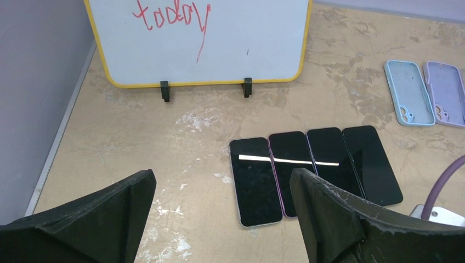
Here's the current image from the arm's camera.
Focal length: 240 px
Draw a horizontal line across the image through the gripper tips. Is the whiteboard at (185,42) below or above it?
In the image, the whiteboard at (185,42) is above the gripper tips.

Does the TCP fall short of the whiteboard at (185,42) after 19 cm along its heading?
Yes.

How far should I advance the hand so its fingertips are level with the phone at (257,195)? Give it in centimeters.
The phone at (257,195) is 10.3 cm ahead.

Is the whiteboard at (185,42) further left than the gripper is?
Yes.

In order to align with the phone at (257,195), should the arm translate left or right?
Confirmed: right.

